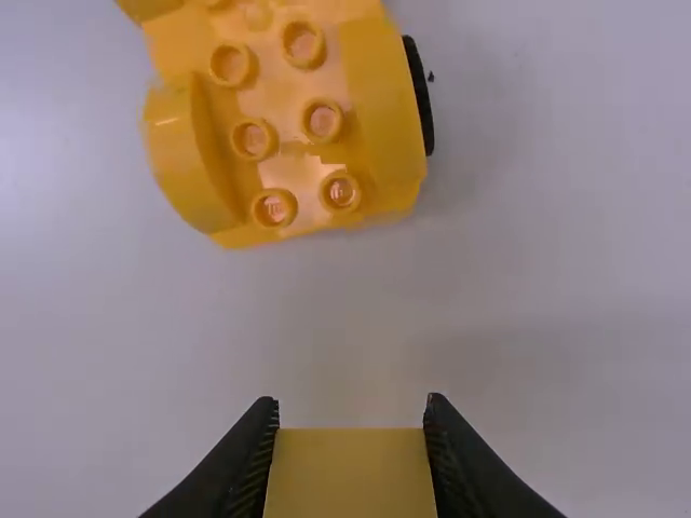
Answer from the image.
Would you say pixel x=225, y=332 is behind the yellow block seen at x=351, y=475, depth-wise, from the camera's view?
Yep

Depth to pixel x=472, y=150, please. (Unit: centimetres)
About 10.8 cm

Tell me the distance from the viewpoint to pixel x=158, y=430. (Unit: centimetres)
About 13.9 cm

